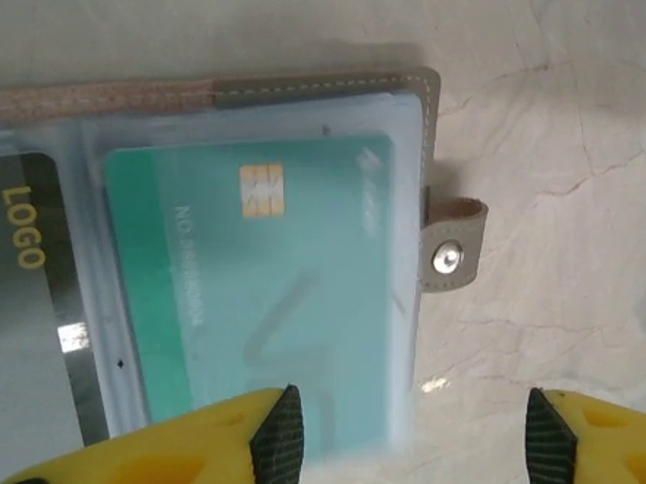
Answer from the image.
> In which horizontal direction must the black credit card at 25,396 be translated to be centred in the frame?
right
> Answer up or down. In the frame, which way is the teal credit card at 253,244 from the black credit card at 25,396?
up
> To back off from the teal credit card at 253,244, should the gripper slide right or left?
right
